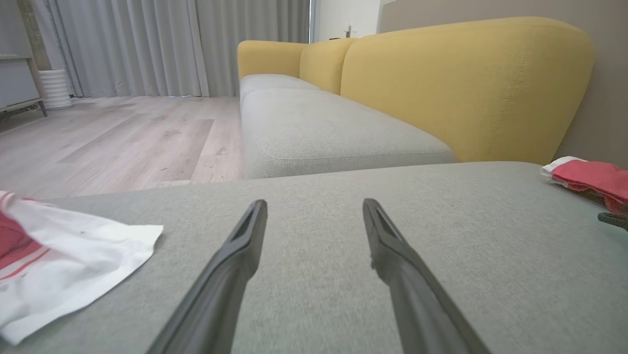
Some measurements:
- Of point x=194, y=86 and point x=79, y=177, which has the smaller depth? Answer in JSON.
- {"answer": "point x=79, y=177"}
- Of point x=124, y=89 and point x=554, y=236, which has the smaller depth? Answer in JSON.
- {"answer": "point x=554, y=236"}
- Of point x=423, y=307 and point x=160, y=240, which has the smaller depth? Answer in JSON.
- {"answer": "point x=423, y=307"}
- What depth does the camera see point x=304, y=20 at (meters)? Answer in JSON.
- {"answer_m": 3.215}
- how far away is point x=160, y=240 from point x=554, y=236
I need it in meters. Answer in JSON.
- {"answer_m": 0.399}
